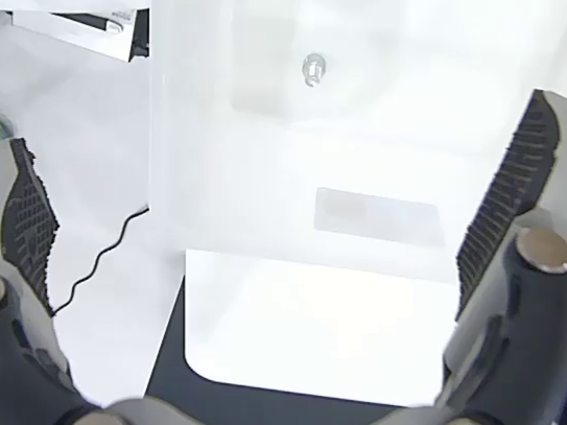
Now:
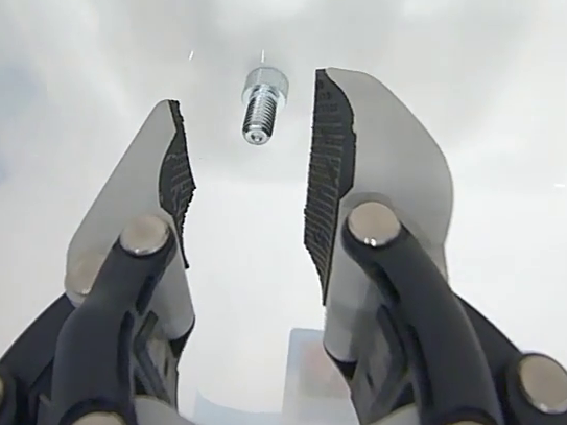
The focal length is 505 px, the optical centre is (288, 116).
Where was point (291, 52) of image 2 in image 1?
[331, 48]
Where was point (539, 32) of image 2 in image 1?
[452, 52]
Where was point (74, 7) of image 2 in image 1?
[228, 8]
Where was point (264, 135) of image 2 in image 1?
[315, 83]
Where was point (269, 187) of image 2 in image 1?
[298, 137]
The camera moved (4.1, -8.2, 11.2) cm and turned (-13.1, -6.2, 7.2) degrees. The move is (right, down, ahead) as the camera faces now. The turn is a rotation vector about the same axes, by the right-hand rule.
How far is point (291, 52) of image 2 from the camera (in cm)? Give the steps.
Same point in image 1: (331, 48)
Lens distortion: small
Without the rotation = (331, 48) rotated by (13.1, 6.2, -7.2) degrees = (374, -86)
Parallax in y = -86 - 52 = -138 px
Pixels from centre = -86 - 116 = -202 px
Depth = (focal length * move down - pixels from centre * move ahead) / parallax = (505 * (-8.2) - (-202) * 11.2) / (-138) = (-4141 - (-2262.4)) / (-138) = -1878.6 / (-138) = 13.6 cm
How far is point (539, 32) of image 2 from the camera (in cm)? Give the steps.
Same point in image 1: (452, 52)
Lens distortion: too large to triangulate
Estimated depth ≈ 12.5 cm
